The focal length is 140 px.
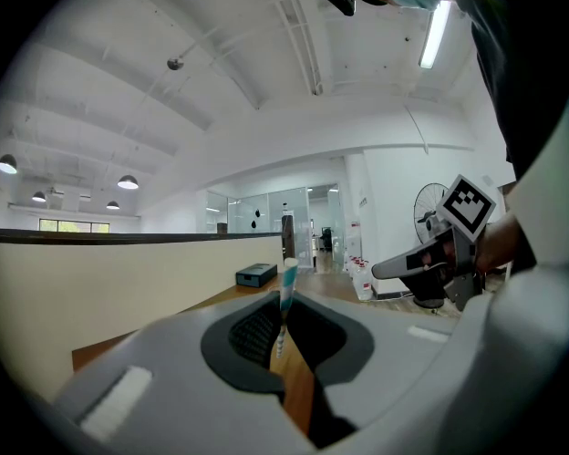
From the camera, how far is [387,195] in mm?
1561

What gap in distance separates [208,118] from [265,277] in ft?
11.785

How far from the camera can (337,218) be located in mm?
3749

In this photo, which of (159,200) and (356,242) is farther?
(159,200)

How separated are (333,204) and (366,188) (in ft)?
6.710

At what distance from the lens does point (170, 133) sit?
7.742 ft

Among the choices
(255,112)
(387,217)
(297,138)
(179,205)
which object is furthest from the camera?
(179,205)

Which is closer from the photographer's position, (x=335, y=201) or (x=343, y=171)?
(x=343, y=171)

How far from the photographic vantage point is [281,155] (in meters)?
2.029

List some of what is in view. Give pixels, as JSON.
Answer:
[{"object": "straw", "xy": [285, 284]}]

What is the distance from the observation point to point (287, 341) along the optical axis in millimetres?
281

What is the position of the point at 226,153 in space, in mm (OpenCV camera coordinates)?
(-1144, -1457, 2406)

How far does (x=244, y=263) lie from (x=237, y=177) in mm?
2147

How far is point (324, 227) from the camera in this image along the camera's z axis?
482.2 centimetres

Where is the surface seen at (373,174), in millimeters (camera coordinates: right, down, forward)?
(1219, -725, 1624)

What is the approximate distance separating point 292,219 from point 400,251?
1598 mm

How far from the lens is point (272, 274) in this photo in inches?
31.15

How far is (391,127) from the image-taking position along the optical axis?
57.92 inches
